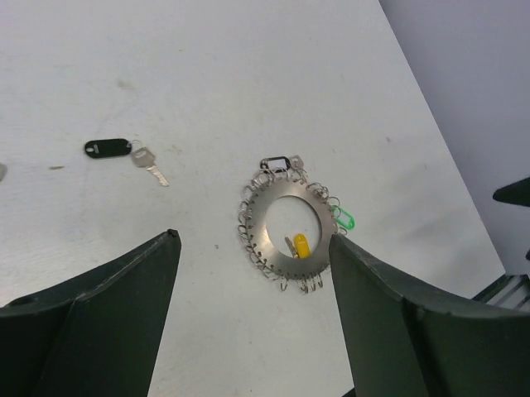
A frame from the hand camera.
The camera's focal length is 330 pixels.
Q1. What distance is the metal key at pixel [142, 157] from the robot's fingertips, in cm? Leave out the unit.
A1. 26.5

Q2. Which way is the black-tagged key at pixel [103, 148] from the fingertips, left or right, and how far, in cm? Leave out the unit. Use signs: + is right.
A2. -16.9

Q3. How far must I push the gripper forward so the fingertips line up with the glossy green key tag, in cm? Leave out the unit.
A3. 20.7

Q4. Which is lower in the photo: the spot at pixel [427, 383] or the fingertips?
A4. the spot at pixel [427, 383]

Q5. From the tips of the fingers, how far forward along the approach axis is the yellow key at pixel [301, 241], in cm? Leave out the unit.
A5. 15.1

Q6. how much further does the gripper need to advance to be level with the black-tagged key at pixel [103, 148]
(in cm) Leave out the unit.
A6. 18.1

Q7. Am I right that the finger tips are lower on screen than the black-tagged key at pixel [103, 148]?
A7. yes

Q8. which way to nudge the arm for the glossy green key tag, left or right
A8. right

